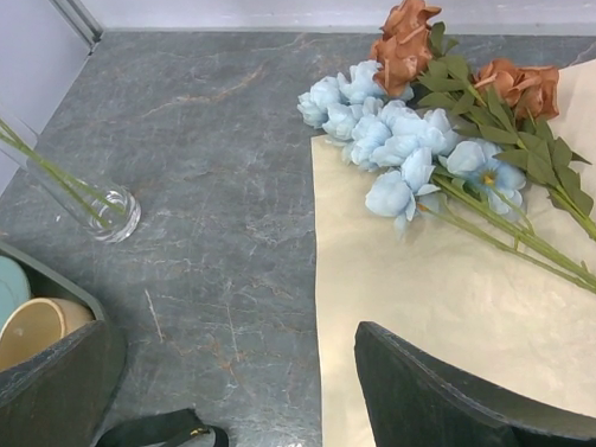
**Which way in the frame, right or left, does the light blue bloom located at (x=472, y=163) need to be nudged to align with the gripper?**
Left

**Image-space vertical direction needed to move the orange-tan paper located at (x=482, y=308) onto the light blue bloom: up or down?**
Up

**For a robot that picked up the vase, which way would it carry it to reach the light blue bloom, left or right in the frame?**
Right

